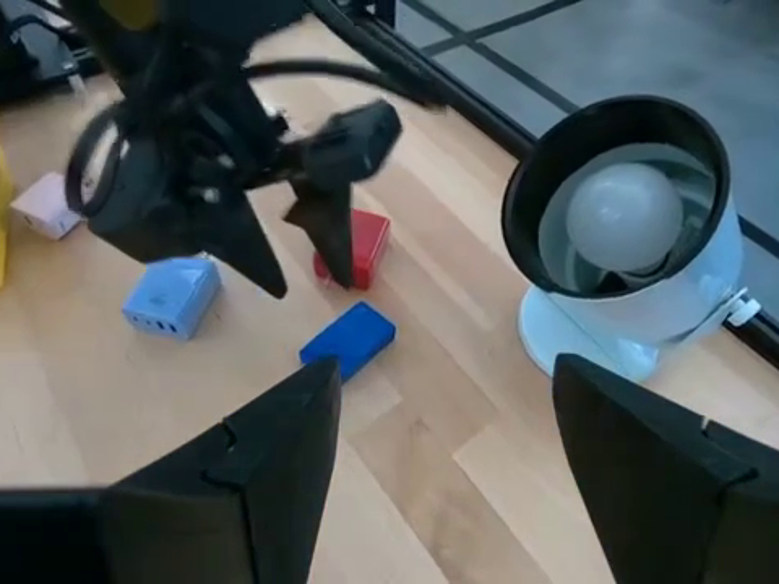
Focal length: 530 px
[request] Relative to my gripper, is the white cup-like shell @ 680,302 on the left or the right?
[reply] Right
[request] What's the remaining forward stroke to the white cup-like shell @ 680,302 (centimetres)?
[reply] 14.9 cm
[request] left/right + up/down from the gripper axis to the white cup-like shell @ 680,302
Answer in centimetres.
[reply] 12.9 cm to the right and 4.4 cm down
